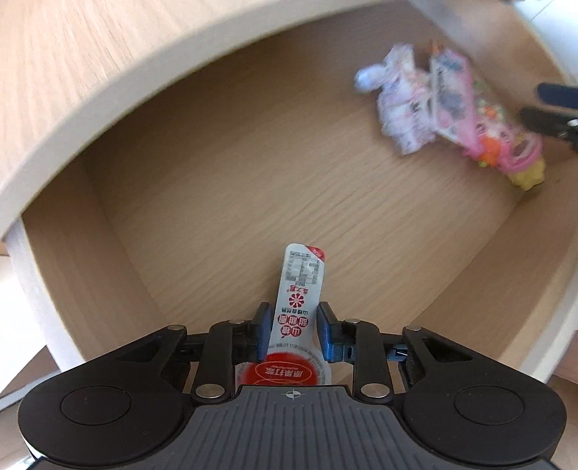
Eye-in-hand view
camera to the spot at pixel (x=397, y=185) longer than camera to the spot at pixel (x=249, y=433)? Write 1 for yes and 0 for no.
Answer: 1
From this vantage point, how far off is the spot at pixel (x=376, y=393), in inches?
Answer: 2.3 inches
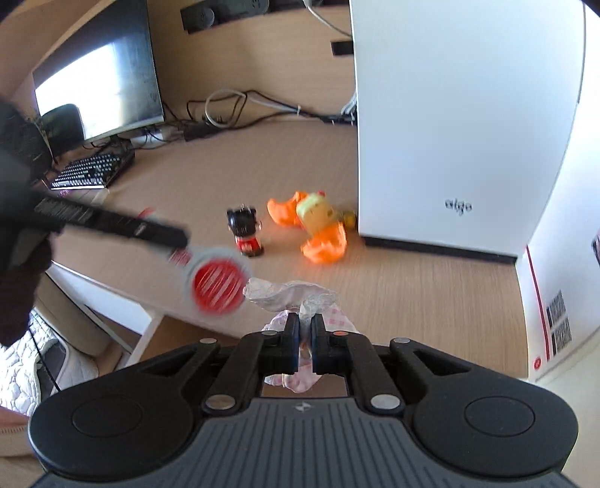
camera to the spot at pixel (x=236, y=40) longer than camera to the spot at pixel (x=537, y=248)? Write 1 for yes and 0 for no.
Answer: 1
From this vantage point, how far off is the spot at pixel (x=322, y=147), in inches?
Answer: 20.7 inches
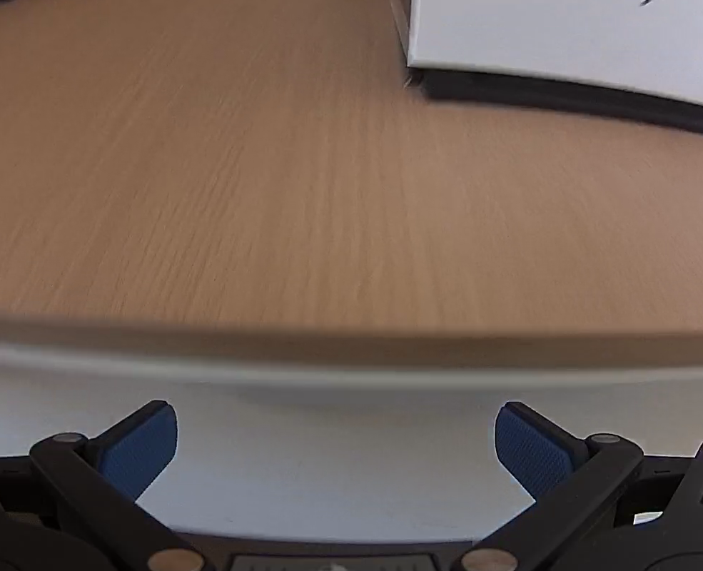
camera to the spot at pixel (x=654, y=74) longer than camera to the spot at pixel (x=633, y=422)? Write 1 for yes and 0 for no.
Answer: 1
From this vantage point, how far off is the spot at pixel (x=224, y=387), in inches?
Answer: 5.9 inches
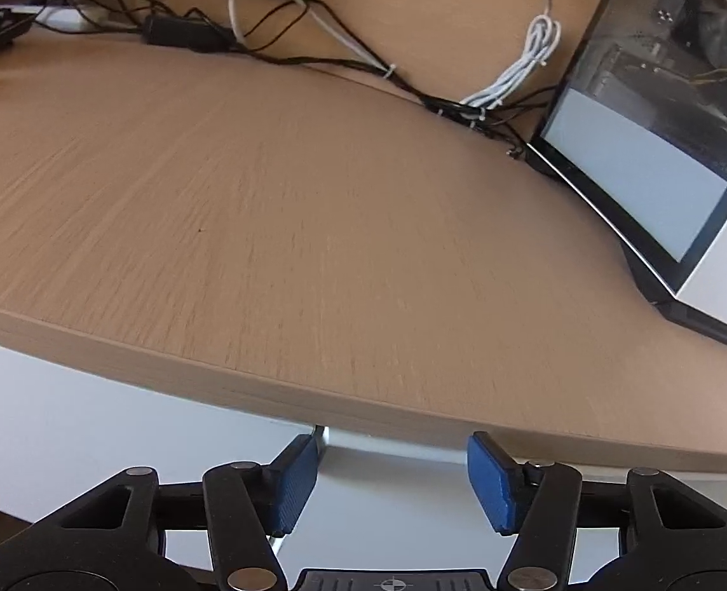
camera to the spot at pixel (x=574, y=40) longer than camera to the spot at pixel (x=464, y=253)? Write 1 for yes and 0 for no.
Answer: 1
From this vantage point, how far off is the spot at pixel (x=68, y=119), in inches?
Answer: 9.7 inches
